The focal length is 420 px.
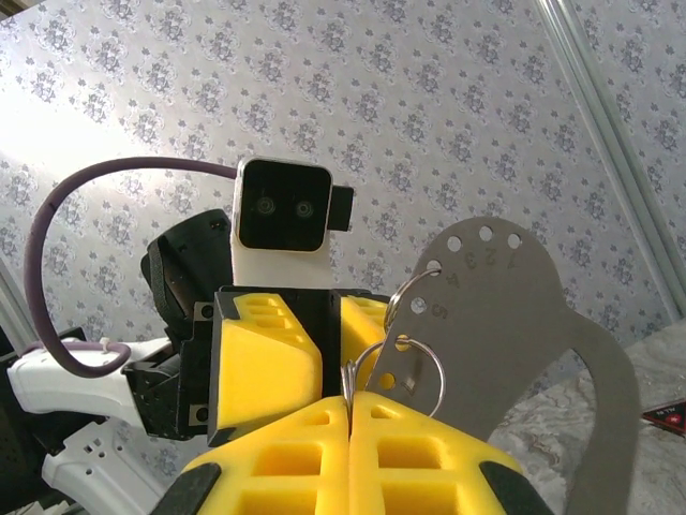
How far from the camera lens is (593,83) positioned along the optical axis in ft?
2.300

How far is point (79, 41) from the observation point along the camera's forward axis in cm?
68.5

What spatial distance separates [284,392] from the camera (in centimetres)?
11.8

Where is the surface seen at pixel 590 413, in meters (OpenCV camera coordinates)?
(0.346, 0.219, 0.583)

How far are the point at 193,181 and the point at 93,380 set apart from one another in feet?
1.414

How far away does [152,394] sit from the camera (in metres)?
0.291

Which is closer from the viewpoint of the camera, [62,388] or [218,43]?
[62,388]

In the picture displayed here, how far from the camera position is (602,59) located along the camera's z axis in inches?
26.82

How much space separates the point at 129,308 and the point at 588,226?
2.660ft

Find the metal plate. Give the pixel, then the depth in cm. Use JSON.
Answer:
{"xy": [536, 354], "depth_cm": 10.8}

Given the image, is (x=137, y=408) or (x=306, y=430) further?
(x=137, y=408)

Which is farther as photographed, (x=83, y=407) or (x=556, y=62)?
(x=556, y=62)

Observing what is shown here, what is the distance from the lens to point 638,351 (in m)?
0.666

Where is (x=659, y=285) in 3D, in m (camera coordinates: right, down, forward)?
(0.566, 0.050, 0.744)

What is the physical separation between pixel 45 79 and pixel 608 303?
3.409ft

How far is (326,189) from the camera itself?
0.658 feet

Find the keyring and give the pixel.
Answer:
[399, 340]

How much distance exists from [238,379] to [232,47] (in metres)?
0.709

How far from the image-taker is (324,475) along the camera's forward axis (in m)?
0.061
